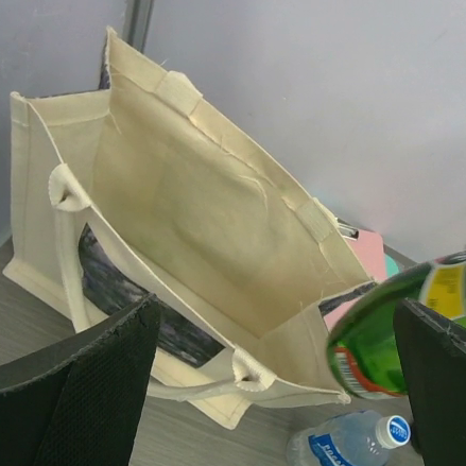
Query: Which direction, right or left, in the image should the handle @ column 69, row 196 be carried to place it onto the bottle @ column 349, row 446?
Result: right
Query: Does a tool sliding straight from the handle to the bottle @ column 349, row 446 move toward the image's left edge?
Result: no
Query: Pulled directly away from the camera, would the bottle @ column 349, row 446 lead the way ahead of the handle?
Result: yes
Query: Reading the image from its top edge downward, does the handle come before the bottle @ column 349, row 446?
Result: yes
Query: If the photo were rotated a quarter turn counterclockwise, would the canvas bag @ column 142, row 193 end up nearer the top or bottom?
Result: bottom
